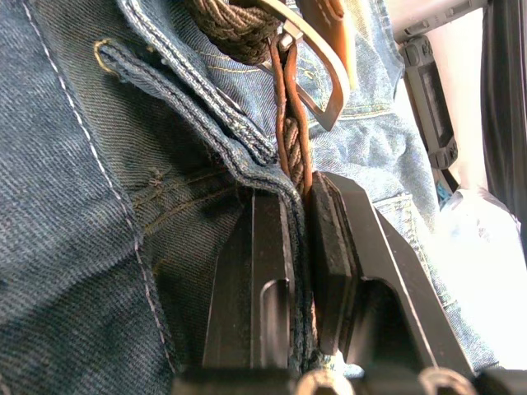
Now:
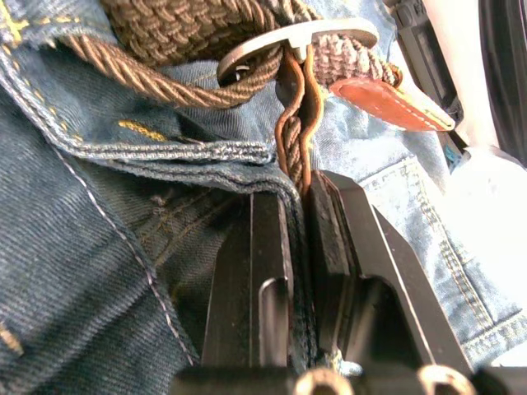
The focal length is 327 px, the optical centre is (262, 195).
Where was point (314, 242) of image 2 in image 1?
on the gripper
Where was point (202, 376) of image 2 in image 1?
on the gripper
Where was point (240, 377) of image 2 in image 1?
on the gripper
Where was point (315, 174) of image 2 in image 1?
on the gripper
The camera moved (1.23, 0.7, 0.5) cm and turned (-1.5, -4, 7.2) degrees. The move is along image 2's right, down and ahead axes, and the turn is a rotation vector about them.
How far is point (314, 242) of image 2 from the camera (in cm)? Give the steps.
In image 1: it moves with the camera, so can't triangulate
Depth ≈ 7.0 cm
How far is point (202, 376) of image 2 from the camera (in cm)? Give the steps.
In image 1: it moves with the camera, so can't triangulate
Depth ≈ 4.8 cm
